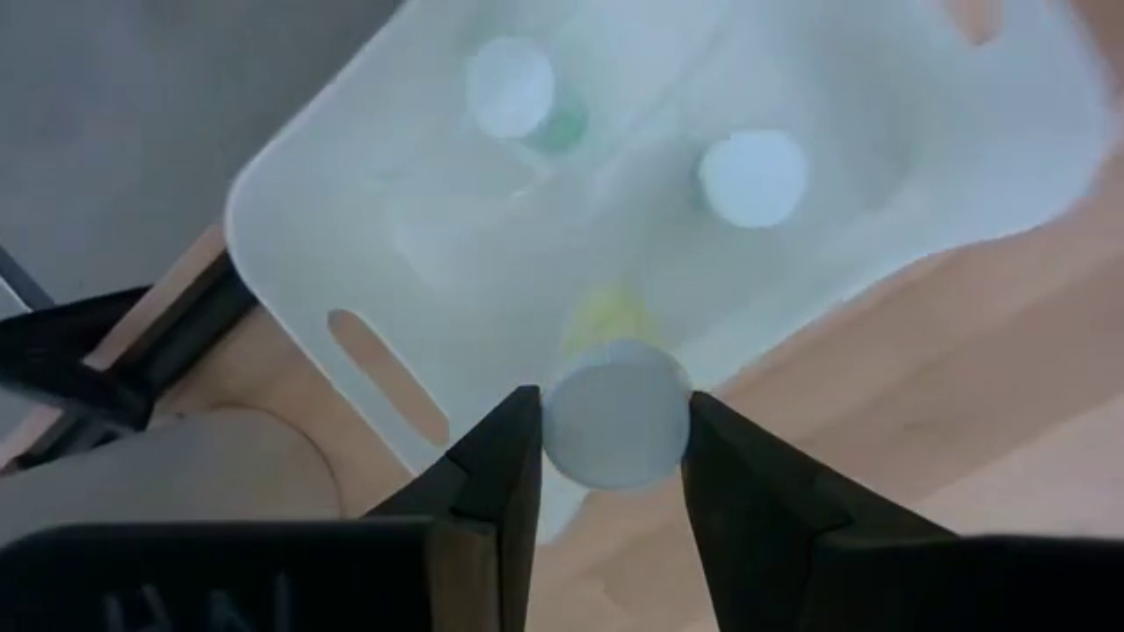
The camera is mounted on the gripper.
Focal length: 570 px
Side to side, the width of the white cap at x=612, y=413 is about 2.4 centimeters.
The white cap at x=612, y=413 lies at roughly 9.3 centimeters from the camera.
